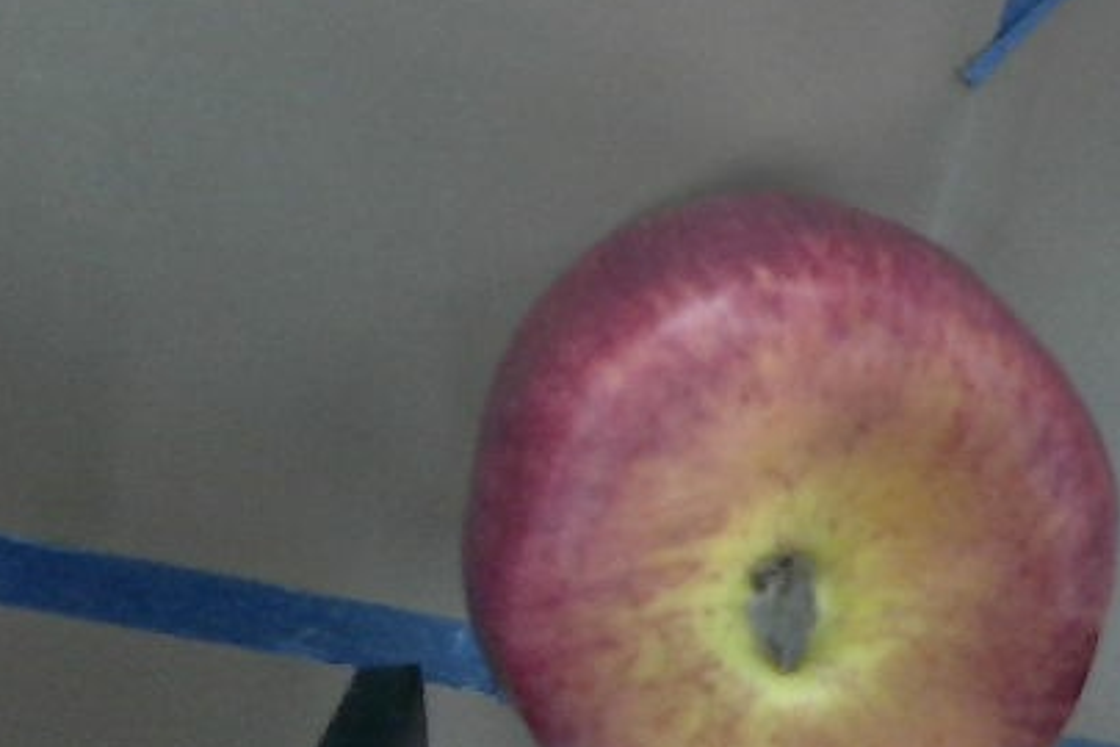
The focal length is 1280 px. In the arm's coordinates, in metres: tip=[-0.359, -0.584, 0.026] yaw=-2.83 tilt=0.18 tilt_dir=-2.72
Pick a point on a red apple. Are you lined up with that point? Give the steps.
Red apple: pixel (797, 507)
Spot straight below the gripper: (789, 694)
Offset right in the image: about -0.004 m
Offset up in the image: about 0.031 m
Image right, in the arm's axes = (cos(yaw), sin(yaw)) = (cos(-2.83), sin(-2.83)) = (-0.952, -0.307)
Image up, in the arm's axes = (-sin(yaw), cos(yaw)) = (0.307, -0.952)
Move = offset right * image right + offset up * image up = -0.004 * (-0.952, -0.307) + 0.031 * (0.307, -0.952) = (0.013, -0.028) m
Goal = tip + move = (-0.359, -0.584) + (0.013, -0.028) = (-0.346, -0.612) m
Length of the move = sqrt(0.013^2 + (-0.028)^2) = 0.031 m
Lined up (within 0.02 m)? 0.031 >= 0.02, so no
